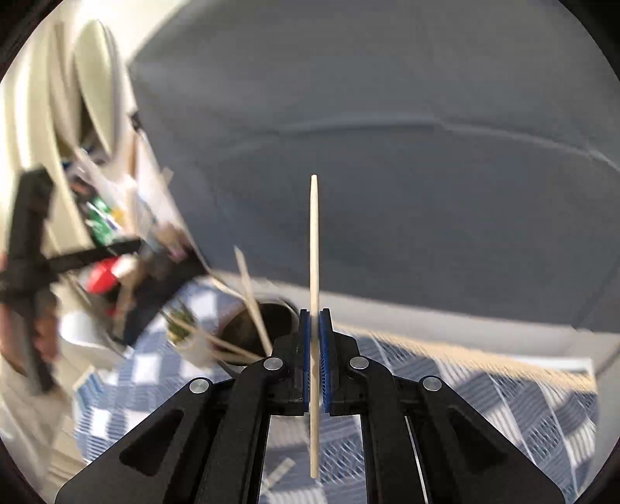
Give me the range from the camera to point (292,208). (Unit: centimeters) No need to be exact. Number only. 37
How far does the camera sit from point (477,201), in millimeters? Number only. 228
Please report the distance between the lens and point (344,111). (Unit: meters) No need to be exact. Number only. 0.24
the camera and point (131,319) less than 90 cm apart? Yes
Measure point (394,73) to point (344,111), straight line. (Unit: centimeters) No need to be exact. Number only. 8
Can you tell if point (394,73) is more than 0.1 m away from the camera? Yes
